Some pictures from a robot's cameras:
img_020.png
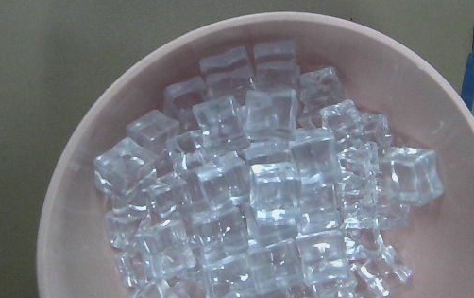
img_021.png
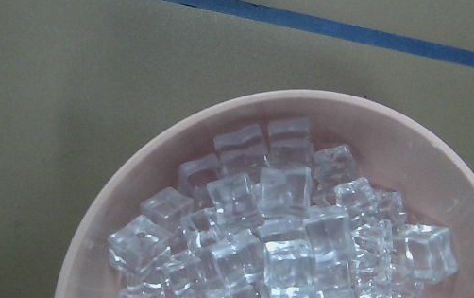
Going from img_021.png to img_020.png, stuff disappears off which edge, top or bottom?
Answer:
Top
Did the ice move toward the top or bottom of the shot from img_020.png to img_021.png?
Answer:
Bottom
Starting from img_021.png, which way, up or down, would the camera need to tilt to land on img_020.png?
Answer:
Down
